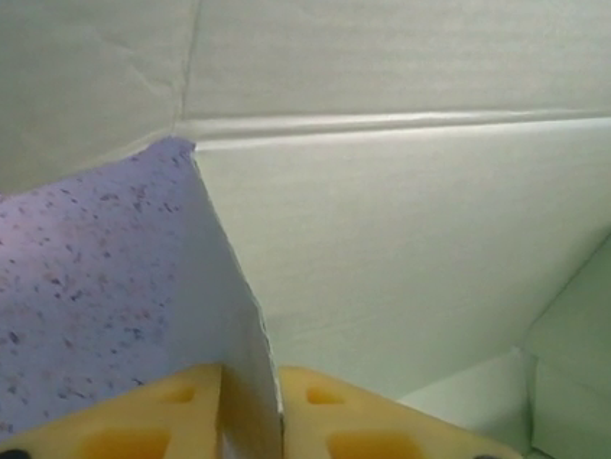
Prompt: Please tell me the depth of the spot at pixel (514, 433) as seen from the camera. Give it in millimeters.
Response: Looks like 217 millimeters.

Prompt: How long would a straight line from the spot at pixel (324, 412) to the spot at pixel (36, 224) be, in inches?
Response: It comes to 5.5 inches.

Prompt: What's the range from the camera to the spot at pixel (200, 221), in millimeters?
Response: Maybe 92 millimeters.

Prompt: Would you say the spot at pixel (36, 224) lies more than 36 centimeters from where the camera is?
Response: No.

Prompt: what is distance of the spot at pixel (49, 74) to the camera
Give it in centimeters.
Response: About 6.0 centimeters.

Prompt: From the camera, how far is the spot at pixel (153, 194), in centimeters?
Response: It's about 20.4 centimeters away.

